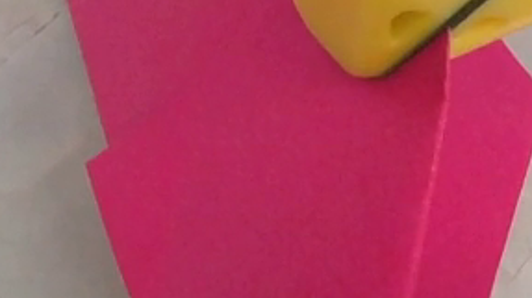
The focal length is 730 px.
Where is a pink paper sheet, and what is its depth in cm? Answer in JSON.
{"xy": [306, 219], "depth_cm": 10.3}
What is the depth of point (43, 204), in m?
0.148
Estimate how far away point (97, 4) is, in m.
0.162
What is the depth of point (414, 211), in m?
0.092
